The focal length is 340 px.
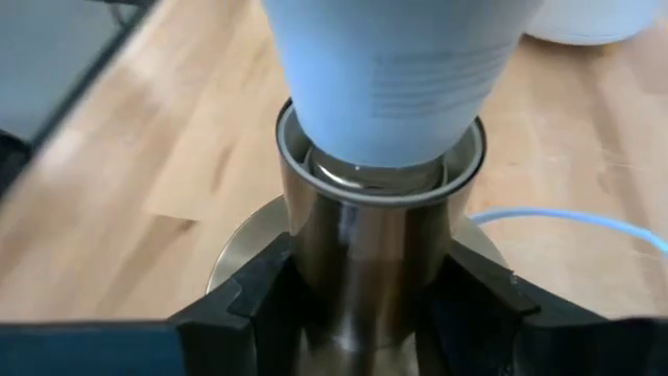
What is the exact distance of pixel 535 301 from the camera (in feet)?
0.20

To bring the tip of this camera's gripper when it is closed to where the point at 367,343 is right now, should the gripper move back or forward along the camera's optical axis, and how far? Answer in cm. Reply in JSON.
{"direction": "back", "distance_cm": 2.2}

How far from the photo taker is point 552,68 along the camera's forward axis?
286 mm

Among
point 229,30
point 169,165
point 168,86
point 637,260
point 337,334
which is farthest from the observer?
point 229,30

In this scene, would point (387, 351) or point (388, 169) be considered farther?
point (387, 351)

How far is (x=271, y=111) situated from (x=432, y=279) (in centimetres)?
22.1

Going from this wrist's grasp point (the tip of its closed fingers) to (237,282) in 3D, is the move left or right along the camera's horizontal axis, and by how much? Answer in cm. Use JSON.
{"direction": "left", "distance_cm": 3.0}

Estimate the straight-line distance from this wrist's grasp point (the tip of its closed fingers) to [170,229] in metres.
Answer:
0.16

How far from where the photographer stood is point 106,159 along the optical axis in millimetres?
253

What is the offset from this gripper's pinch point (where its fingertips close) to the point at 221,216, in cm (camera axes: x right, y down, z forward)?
(-8.4, 0.0, 11.5)

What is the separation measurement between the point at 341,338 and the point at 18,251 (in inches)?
9.49

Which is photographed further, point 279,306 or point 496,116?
point 496,116

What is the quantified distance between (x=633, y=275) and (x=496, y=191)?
3.37 inches

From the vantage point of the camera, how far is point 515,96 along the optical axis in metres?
0.27

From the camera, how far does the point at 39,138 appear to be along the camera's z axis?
0.26 metres

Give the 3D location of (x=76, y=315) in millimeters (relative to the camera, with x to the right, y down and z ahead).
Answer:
(-147, 73, 194)

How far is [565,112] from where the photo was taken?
0.26 metres

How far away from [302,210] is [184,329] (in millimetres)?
34

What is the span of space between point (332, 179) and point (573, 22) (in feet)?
1.02

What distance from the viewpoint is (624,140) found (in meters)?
0.24

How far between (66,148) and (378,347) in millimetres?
286

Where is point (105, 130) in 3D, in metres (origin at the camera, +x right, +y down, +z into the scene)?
(-0.181, -0.047, 0.269)

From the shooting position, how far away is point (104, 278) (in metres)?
0.20

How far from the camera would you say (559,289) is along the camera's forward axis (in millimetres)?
191

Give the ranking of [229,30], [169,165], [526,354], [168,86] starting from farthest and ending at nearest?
1. [229,30]
2. [168,86]
3. [169,165]
4. [526,354]

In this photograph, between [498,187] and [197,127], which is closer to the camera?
[498,187]

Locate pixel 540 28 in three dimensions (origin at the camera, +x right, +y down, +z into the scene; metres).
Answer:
(0.175, -0.136, 0.286)
